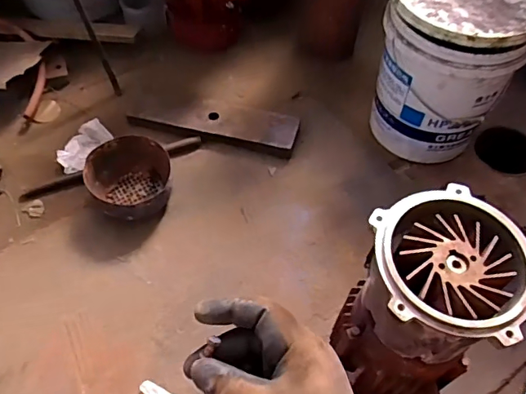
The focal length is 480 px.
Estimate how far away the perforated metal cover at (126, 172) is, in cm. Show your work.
Edges: (82, 177), (171, 177)
Actual size ≈ 18.5 cm
Size in pixels = 171 - 82 = 89 px
Depth = focal length * actual size / size in pixels = 480 * 18.5 / 89 = 99.8 cm
